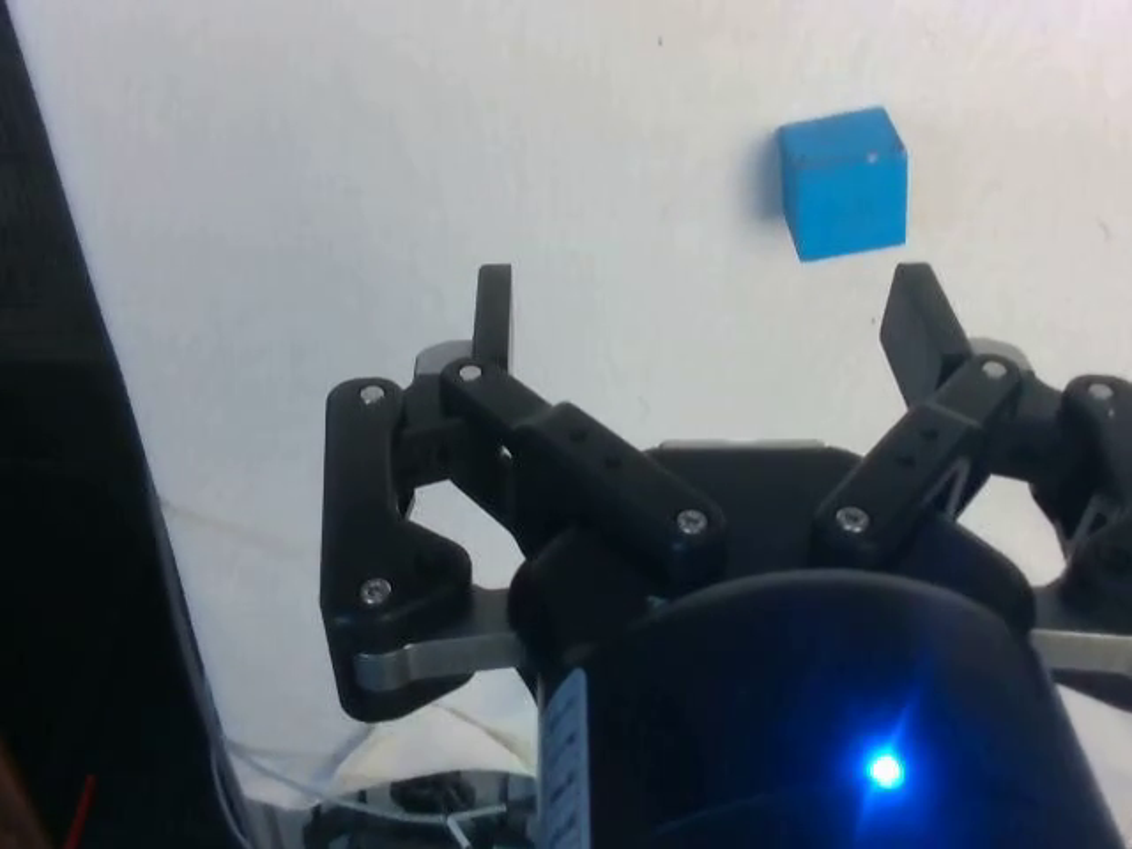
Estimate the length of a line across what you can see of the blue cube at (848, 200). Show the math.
True size ≈ 6.6 cm
Opposite edges: (834, 116), (857, 252)
Apparent size = sqrt((857 - 834)^2 + (252 - 116)^2) = 138 px
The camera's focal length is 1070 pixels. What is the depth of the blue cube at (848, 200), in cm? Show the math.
Depth = focal length * true size / apparent size = 1070 * 6.6 / 138 = 51.2 cm
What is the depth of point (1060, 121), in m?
0.524
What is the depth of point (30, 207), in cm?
140.9
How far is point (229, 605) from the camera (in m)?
0.750
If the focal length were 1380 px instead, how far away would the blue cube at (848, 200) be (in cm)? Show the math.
Depth = focal length * true size / apparent size = 1380 * 6.6 / 138 = 66.0 cm
